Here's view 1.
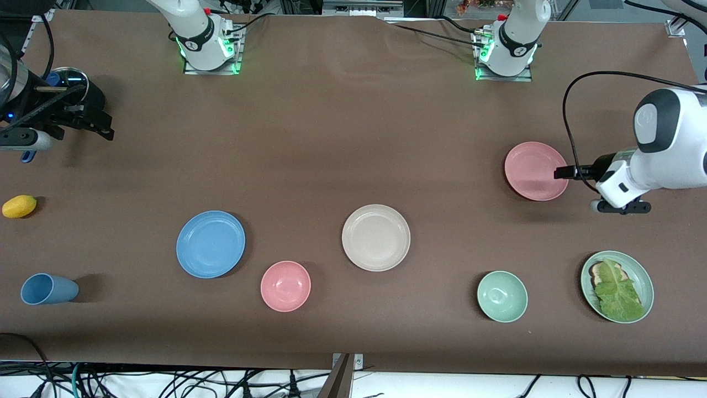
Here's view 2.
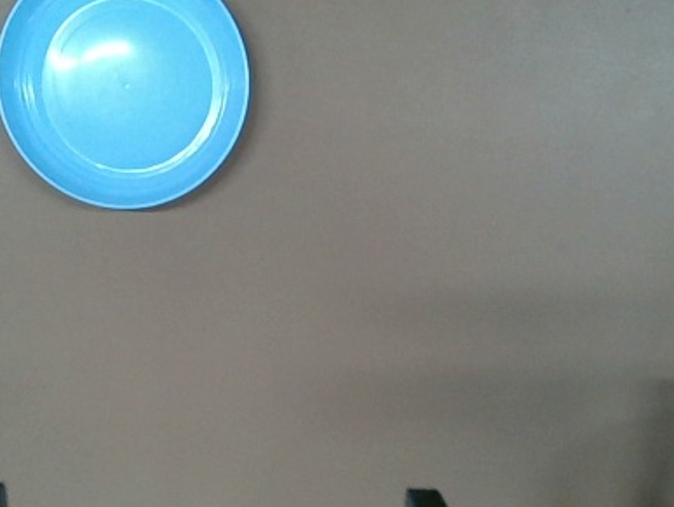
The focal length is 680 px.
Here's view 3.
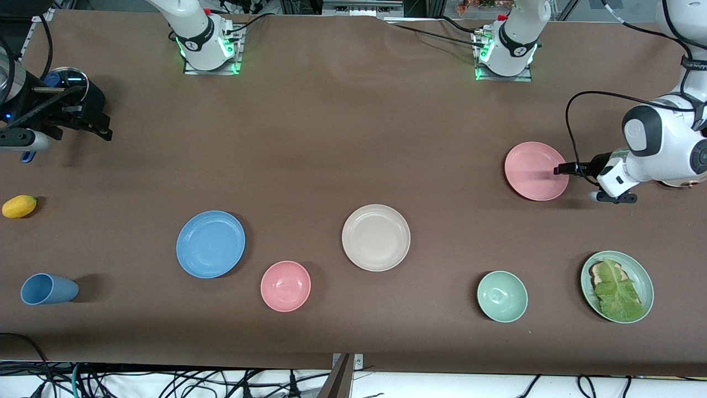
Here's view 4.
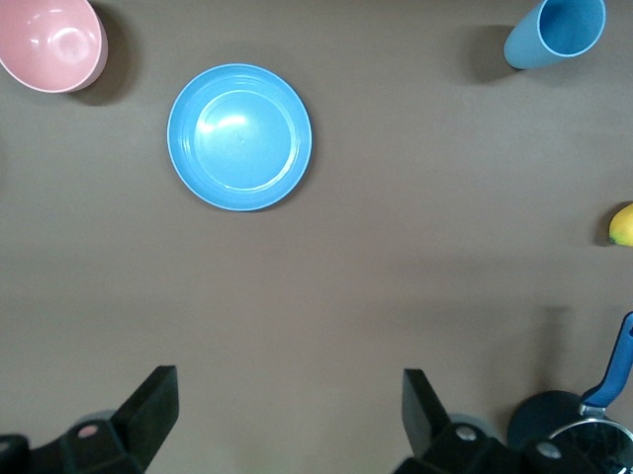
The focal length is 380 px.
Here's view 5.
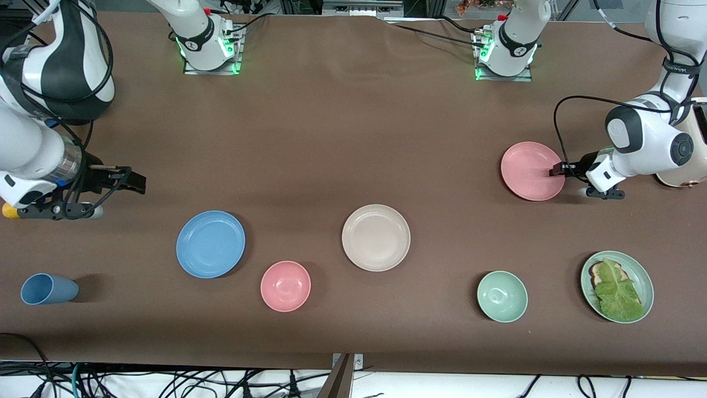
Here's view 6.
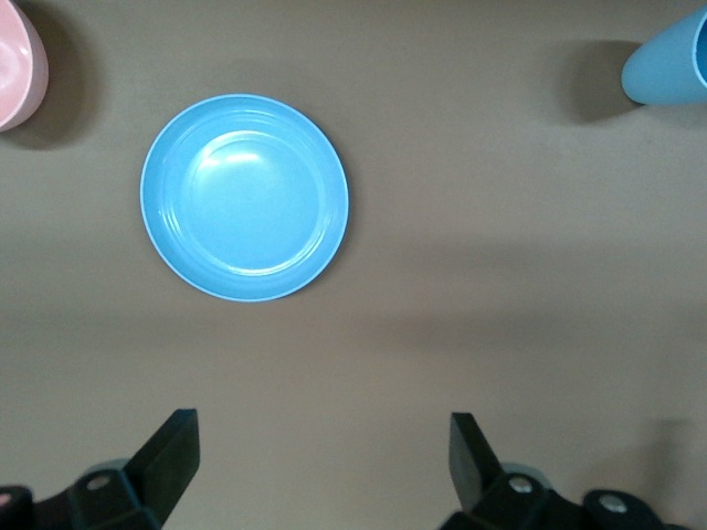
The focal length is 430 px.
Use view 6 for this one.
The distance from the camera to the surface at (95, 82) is 404mm.
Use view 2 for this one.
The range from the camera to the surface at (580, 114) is 591mm.
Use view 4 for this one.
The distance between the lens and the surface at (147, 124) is 544mm.
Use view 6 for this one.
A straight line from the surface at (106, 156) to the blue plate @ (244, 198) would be 142mm long.
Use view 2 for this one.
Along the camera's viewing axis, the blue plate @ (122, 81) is 528mm out.
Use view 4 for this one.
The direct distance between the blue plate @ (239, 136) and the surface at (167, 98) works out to 116mm.
